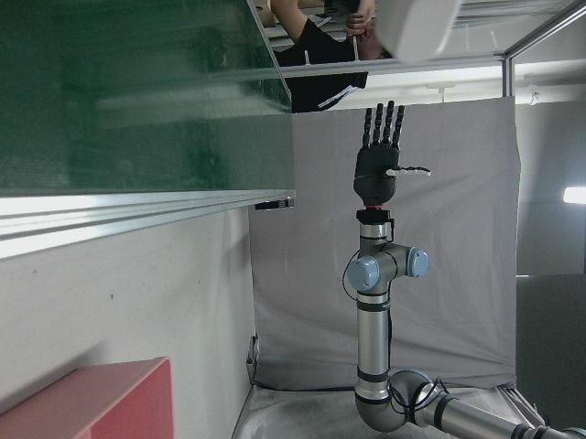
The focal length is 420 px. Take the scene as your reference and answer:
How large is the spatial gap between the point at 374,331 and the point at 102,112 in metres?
0.937

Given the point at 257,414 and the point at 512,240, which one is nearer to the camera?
the point at 257,414

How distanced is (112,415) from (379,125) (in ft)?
2.871

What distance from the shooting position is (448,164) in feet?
4.725

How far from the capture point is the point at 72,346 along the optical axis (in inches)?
18.85

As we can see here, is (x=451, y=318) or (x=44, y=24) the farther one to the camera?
(x=451, y=318)

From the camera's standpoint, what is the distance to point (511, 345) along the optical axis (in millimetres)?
1490

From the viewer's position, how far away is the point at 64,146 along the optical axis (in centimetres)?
15.3

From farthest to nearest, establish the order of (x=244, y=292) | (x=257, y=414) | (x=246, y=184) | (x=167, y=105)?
(x=244, y=292) > (x=257, y=414) > (x=246, y=184) > (x=167, y=105)

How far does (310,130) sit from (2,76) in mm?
1371

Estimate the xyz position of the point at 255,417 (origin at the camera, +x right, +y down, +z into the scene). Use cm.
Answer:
(-11.5, 58.2, 123.8)

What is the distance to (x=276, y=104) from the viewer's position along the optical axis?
0.849 m

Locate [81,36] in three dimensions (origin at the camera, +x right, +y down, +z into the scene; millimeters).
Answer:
(-84, -72, 167)

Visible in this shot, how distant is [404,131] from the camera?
56.76 inches

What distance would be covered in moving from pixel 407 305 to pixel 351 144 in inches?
23.54

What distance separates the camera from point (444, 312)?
1488 millimetres

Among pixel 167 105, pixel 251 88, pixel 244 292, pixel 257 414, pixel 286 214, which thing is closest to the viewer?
pixel 167 105

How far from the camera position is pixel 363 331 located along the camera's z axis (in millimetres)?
1030

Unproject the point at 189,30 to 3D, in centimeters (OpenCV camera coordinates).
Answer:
(-7.6, -13.7, 30.7)

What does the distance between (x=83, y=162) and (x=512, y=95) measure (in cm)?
155.1

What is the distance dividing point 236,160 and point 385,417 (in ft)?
2.849

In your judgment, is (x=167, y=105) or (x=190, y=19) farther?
(x=190, y=19)

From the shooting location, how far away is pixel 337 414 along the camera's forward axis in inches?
52.27
